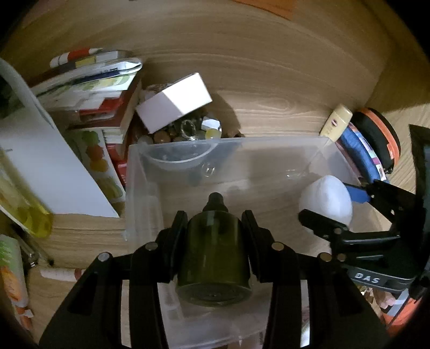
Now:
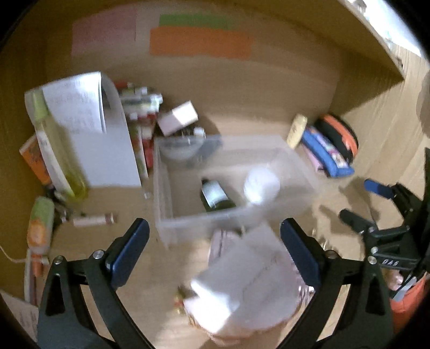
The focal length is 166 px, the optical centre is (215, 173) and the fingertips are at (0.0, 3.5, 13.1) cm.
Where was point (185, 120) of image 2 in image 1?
[186, 104]
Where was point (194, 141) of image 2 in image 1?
[202, 144]
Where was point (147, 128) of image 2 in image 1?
[112, 127]
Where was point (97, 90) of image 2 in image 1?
out of view
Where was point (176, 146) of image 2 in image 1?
[172, 154]
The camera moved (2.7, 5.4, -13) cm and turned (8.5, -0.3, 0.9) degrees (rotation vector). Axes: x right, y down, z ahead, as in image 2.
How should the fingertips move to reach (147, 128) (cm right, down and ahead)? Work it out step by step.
Same point in image 1: (112, 127)
Lens distortion: too large to triangulate
Depth by eye ≈ 25.0 cm
Right of the camera ≈ -11.2 cm
Down from the camera ≈ -7.5 cm
From the fingertips = (right, down, depth) − fingertips = (-11.2, -7.5, 25.0) − (0.0, 3.5, 13.1) = (-11.2, -11.0, 11.9) cm
Would the fingertips close on that exact spot? no
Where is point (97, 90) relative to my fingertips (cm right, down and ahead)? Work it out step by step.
Same point in image 1: out of view, so can't triangulate
Depth by eye ≈ 12.0 cm
Right of the camera ≈ -11.9 cm
Down from the camera ≈ -8.5 cm
From the fingertips = (right, down, depth) − fingertips = (-11.9, -8.5, 12.0) − (0.0, 3.5, 13.1) = (-11.9, -12.0, -1.1) cm
Would the fingertips close on that exact spot? no
